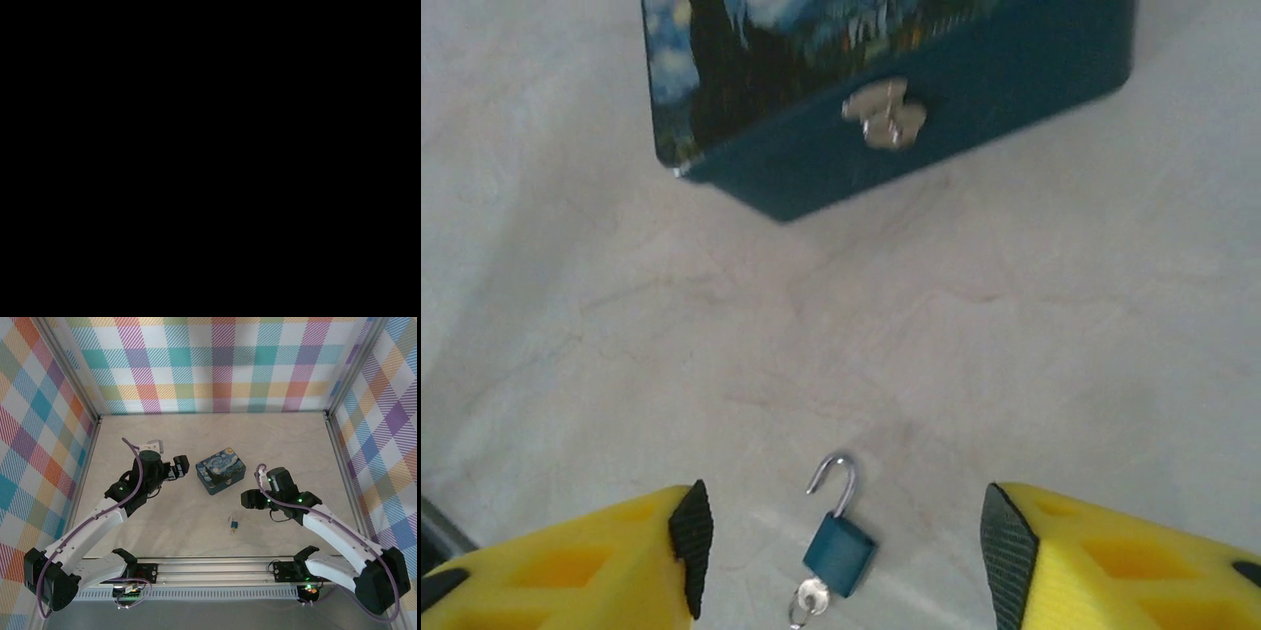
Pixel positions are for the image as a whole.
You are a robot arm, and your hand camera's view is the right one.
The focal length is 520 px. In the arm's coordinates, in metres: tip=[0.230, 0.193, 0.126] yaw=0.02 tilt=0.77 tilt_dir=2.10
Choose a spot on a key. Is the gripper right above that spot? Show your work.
Key: at (812, 603)
Going straight down, the gripper lands at: (977, 461)
Error right in the image ≈ -0.073 m
Error up in the image ≈ -0.061 m
Image right, in the arm's axes = (cos(yaw), sin(yaw)) = (cos(0.02), sin(0.02)) = (1.000, 0.020)
Image up, in the arm's axes = (-sin(yaw), cos(yaw)) = (-0.020, 1.000)
Move = error right × image right + error up × image up = -0.073 × (1.000, 0.020) + (-0.061) × (-0.020, 1.000) = (-0.072, -0.062) m
Goal = tip + move = (0.230, 0.193) + (-0.072, -0.062) = (0.158, 0.131) m
Length of the move = √((-0.072)² + (-0.062)²) = 0.095 m
Lined up (within 0.02 m)? 0.095 ≥ 0.02, so no
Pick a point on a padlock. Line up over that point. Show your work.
Padlock: at (842, 553)
Going straight down, the gripper lands at: (977, 461)
Error right in the image ≈ -0.054 m
Error up in the image ≈ -0.037 m
Image right, in the arm's axes = (cos(yaw), sin(yaw)) = (cos(0.02), sin(0.02)) = (1.000, 0.020)
Image up, in the arm's axes = (-sin(yaw), cos(yaw)) = (-0.020, 1.000)
Move = error right × image right + error up × image up = -0.054 × (1.000, 0.020) + (-0.037) × (-0.020, 1.000) = (-0.053, -0.038) m
Goal = tip + move = (0.230, 0.193) + (-0.053, -0.038) = (0.177, 0.155) m
Length of the move = √((-0.053)² + (-0.038)²) = 0.065 m
Lined up before moving (within 0.02 m)? 0.065 ≥ 0.02, so no
